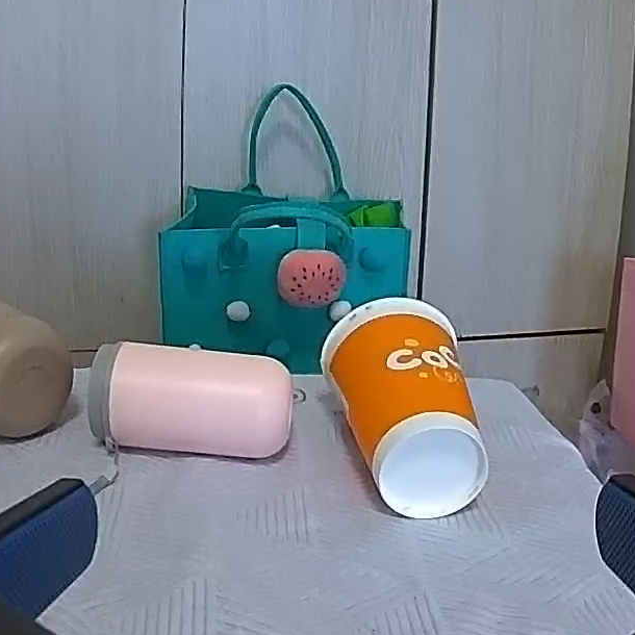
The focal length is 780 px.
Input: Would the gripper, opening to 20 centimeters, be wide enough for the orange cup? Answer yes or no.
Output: yes
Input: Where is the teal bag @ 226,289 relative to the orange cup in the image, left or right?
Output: left
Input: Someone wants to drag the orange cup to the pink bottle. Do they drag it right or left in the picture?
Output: left
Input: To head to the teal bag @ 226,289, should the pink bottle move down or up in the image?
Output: up
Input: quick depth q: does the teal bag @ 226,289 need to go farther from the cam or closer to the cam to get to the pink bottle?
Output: closer
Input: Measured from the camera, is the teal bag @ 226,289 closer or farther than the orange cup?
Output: farther
